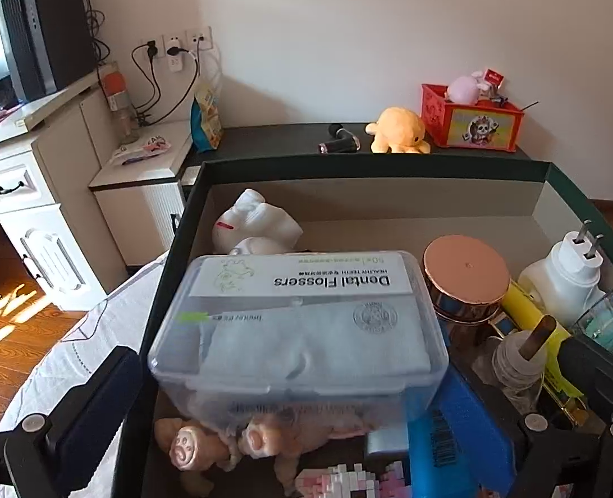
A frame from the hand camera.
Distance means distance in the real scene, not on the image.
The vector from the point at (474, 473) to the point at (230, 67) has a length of 119.8 centimeters.
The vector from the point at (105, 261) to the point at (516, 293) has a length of 110.1 centimeters.
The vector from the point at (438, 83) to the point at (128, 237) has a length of 119.1 centimeters.
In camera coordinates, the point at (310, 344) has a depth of 9.5 centimeters.
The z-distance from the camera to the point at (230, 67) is 102.1 centimeters.
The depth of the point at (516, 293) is 16.6 centimeters.
